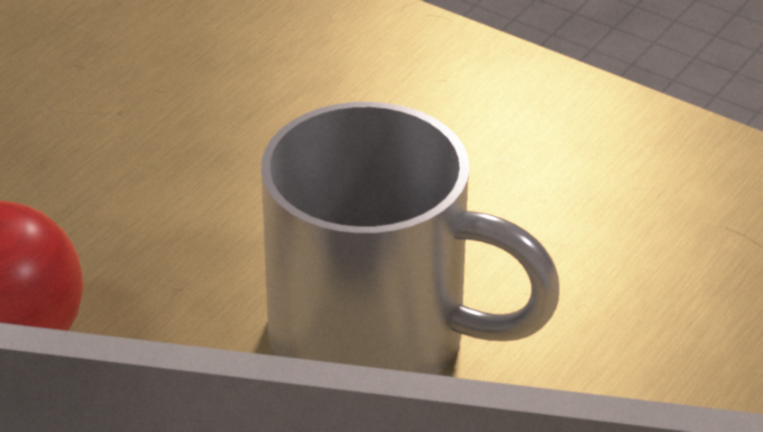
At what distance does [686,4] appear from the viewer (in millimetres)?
2219

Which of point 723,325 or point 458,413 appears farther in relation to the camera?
point 723,325

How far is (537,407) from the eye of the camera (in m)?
0.597

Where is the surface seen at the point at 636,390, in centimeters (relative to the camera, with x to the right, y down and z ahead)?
(9.0, 6.1, 70.7)

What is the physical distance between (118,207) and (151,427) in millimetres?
172

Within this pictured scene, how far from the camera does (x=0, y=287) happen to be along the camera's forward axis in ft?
2.222

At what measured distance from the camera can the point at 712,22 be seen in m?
2.193

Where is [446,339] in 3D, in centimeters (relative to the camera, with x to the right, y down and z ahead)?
(2.3, 4.4, 70.6)

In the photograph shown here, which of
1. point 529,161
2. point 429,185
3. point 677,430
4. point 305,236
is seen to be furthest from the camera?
point 529,161

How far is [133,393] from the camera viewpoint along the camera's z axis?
618 millimetres

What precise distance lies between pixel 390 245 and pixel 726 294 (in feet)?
0.503

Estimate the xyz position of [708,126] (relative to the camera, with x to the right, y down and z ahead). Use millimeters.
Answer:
(134, -37, 822)

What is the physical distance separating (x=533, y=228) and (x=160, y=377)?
21.0 cm

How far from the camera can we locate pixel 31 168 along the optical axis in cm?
79.9

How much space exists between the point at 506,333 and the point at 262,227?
123 millimetres

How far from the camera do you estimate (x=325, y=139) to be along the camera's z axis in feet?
2.332

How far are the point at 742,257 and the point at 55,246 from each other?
0.849ft

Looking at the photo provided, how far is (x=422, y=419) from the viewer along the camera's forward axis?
1.985ft

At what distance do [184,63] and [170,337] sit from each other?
0.549 ft

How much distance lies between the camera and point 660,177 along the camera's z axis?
797 mm

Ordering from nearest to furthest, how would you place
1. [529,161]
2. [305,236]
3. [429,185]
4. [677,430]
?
[677,430] < [305,236] < [429,185] < [529,161]

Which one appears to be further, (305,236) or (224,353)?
(305,236)

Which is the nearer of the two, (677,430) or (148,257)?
(677,430)
